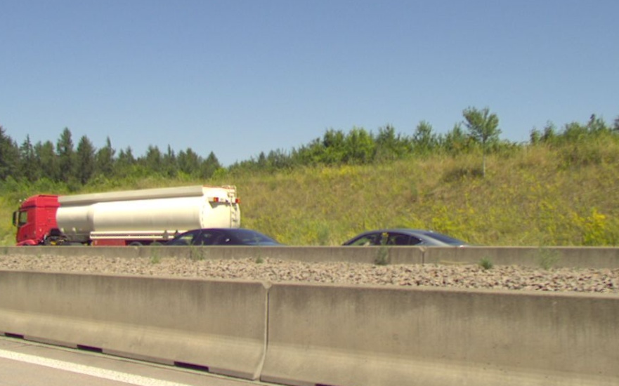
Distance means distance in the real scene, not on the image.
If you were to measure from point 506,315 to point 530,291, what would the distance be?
4.56 feet

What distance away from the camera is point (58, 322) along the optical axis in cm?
970

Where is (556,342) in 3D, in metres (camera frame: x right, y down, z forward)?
(1.96, 1.17, 5.79)

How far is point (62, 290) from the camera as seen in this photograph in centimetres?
974

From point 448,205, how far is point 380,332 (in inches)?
1137

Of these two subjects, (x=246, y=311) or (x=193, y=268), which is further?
(x=193, y=268)

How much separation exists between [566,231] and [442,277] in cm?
2302

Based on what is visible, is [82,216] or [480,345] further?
[82,216]

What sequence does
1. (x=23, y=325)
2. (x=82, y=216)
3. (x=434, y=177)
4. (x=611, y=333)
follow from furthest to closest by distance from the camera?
(x=434, y=177), (x=82, y=216), (x=23, y=325), (x=611, y=333)

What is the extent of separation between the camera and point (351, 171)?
41353 millimetres

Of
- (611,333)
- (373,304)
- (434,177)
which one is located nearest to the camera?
(611,333)

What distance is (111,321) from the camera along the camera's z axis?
8965 millimetres

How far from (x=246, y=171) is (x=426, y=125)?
2189 centimetres

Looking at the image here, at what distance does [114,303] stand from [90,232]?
2371cm

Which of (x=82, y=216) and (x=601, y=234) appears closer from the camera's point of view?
(x=601, y=234)

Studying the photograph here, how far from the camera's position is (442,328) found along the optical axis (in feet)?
20.7

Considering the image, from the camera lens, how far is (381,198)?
38.0 metres

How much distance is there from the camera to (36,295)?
33.3 ft

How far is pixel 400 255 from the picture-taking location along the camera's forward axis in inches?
383

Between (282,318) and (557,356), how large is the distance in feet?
8.89

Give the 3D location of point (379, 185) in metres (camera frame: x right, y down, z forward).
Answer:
(3.82, -0.35, 39.32)

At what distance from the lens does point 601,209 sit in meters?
30.1

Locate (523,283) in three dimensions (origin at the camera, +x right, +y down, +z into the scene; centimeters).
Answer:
(217, 92, 739)
